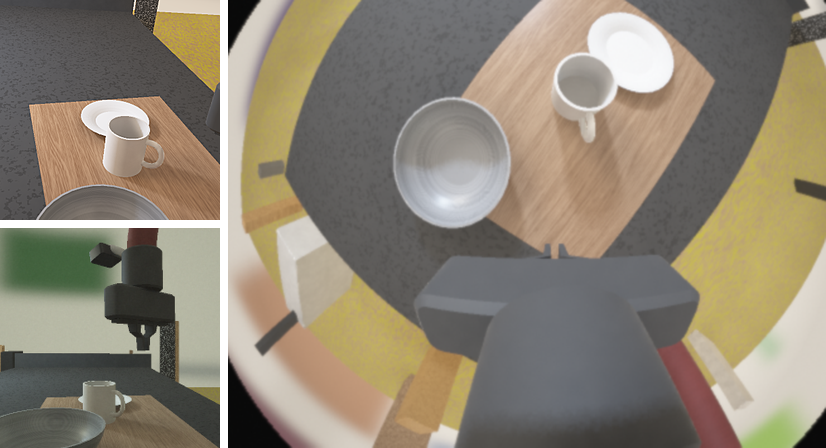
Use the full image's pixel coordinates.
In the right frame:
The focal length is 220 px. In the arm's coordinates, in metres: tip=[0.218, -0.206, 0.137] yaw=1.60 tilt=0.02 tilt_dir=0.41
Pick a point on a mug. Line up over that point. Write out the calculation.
Mug: at (583, 90)
Going straight down, the gripper lands at: (548, 204)
Error right in the image ≈ 0.051 m
Error up in the image ≈ 0.183 m
Image right, in the arm's axes = (cos(yaw), sin(yaw)) = (cos(1.60), sin(1.60)) = (-0.029, 1.000)
Image up, in the arm's axes = (-sin(yaw), cos(yaw)) = (-1.000, -0.029)
Move = error right × image right + error up × image up = 0.051 × (-0.029, 1.000) + 0.183 × (-1.000, -0.029) = (-0.184, 0.046) m
Target = tip + move = (0.218, -0.206) + (-0.184, 0.046) = (0.034, -0.160) m
Distance to move = √((-0.184)² + 0.046²) = 0.190 m
Lined up before the move (within 0.02 m)? 0.190 ≥ 0.02, so no
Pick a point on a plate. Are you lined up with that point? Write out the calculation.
Plate: at (632, 50)
Going straight down, the gripper lands at: (548, 204)
Error right in the image ≈ 0.139 m
Error up in the image ≈ 0.267 m
Image right, in the arm's axes = (cos(yaw), sin(yaw)) = (cos(1.60), sin(1.60)) = (-0.029, 1.000)
Image up, in the arm's axes = (-sin(yaw), cos(yaw)) = (-1.000, -0.029)
Move = error right × image right + error up × image up = 0.139 × (-0.029, 1.000) + 0.267 × (-1.000, -0.029) = (-0.271, 0.131) m
Target = tip + move = (0.218, -0.206) + (-0.271, 0.131) = (-0.053, -0.075) m
Distance to move = √((-0.271)² + 0.131²) = 0.301 m
Lined up (within 0.02 m)? 0.301 ≥ 0.02, so no
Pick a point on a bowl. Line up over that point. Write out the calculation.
Bowl: at (451, 161)
Going straight down, the gripper lands at: (548, 204)
Error right in the image ≈ -0.155 m
Error up in the image ≈ 0.071 m
Image right, in the arm's axes = (cos(yaw), sin(yaw)) = (cos(1.60), sin(1.60)) = (-0.029, 1.000)
Image up, in the arm's axes = (-sin(yaw), cos(yaw)) = (-1.000, -0.029)
Move = error right × image right + error up × image up = -0.155 × (-0.029, 1.000) + 0.071 × (-1.000, -0.029) = (-0.067, -0.157) m
Target = tip + move = (0.218, -0.206) + (-0.067, -0.157) = (0.151, -0.363) m
Distance to move = √((-0.067)² + (-0.157)²) = 0.171 m
Lined up before the move (within 0.02 m)? 0.171 ≥ 0.02, so no
